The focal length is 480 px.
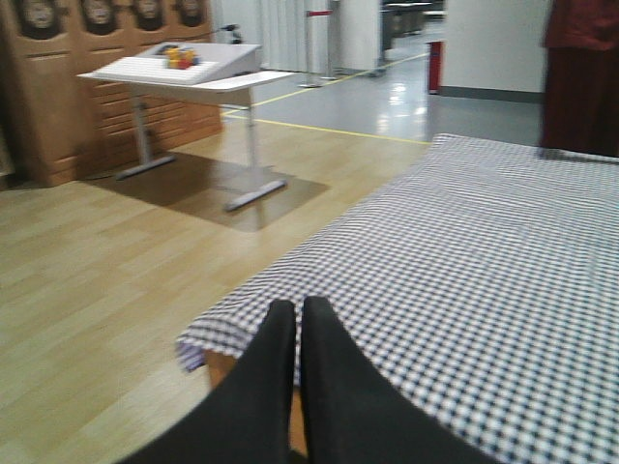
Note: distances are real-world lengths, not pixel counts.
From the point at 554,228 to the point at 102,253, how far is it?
6.039 feet

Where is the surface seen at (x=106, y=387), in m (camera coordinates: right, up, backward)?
(-0.558, -0.513, -1.418)

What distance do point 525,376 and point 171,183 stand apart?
2627 mm

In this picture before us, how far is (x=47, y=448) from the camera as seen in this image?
1.222 metres

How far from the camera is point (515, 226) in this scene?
1168mm

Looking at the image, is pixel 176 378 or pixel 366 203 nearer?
pixel 366 203

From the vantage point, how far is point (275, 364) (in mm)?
97

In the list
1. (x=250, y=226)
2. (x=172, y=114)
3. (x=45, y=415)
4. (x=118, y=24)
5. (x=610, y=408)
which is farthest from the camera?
(x=172, y=114)

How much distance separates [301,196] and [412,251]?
1.671m

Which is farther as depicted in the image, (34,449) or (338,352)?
(34,449)

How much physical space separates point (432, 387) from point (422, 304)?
201 mm

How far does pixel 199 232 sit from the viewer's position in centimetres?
235.8

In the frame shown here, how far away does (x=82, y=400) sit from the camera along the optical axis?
1.377 meters

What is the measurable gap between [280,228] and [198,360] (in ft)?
4.603

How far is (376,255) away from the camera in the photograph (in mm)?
1063

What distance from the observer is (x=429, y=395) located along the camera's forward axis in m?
0.690

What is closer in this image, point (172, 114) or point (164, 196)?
point (164, 196)

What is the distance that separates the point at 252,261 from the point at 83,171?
1760mm

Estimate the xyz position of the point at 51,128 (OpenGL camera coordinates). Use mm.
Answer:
(-1519, 521, -2990)

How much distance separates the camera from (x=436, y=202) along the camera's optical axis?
4.364ft

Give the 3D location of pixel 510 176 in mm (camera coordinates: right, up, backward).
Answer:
(655, 110, -1488)

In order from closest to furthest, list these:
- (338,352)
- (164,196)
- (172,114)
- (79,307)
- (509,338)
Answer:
(338,352)
(509,338)
(79,307)
(164,196)
(172,114)

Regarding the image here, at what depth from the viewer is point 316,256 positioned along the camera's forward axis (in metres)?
1.071
